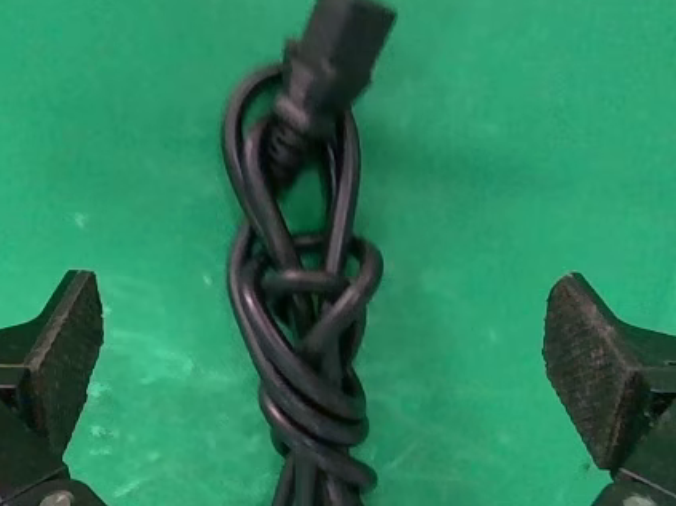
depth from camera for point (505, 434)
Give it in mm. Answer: 241 mm
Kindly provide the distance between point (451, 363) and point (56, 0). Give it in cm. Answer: 17.2 cm
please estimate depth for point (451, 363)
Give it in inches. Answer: 9.3 in
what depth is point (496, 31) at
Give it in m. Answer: 0.222 m
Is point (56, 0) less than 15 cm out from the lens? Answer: no
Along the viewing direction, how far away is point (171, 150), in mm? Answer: 218 mm
